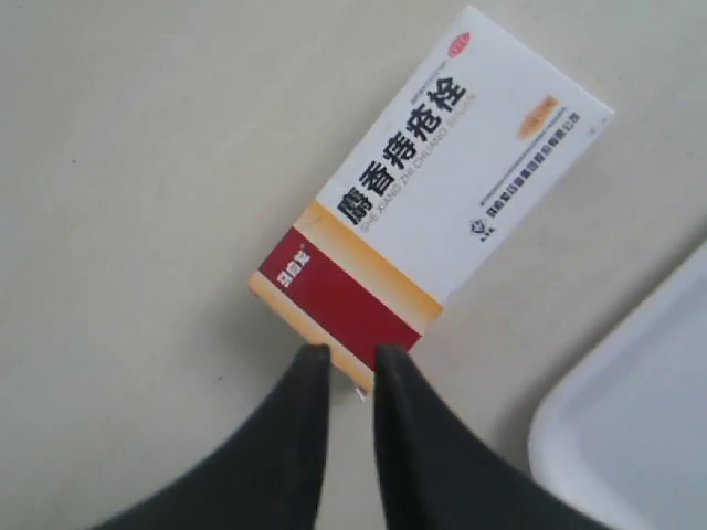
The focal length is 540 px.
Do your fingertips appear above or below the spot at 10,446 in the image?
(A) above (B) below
(A) above
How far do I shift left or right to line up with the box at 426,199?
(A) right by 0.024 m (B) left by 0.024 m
(A) right by 0.024 m
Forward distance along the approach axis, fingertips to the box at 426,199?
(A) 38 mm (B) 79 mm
(B) 79 mm
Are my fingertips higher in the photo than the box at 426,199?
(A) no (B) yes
(A) no
